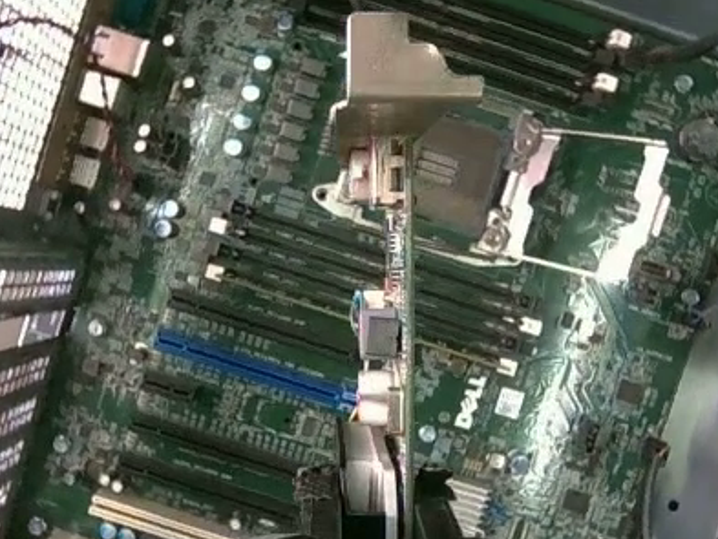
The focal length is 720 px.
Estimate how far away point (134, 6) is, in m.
0.326
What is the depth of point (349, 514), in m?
0.140
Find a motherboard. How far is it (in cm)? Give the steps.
Location: (578, 196)
Opposite edges: (64, 199), (682, 370)
Size in the image = √((682 − 64)² + (370 − 199)²) = 641 px
Real size ≈ 30.0 cm
Distance = focal length × real size ÷ size in the image = 720 × 30.0 ÷ 641 = 33.7 cm
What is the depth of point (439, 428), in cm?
34.1
